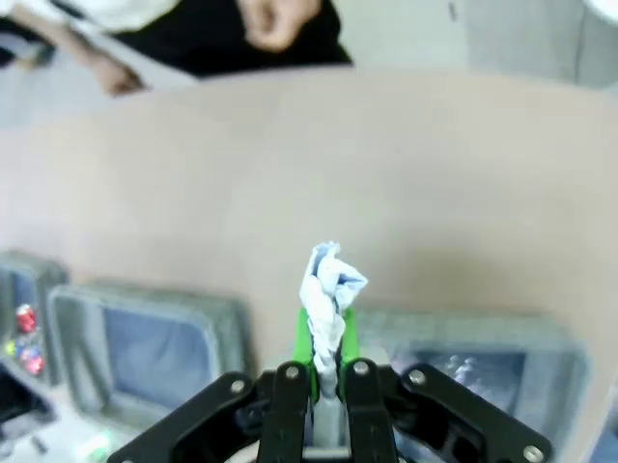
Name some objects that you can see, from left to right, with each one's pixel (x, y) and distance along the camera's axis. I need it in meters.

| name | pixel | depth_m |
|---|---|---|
| gray fabric storage bin | [24, 278] | 0.557 |
| red wrapped candy | [25, 313] | 0.500 |
| red wrapped candy | [32, 359] | 0.496 |
| gray fabric storage bin | [129, 356] | 0.469 |
| gray fabric storage bin | [530, 367] | 0.311 |

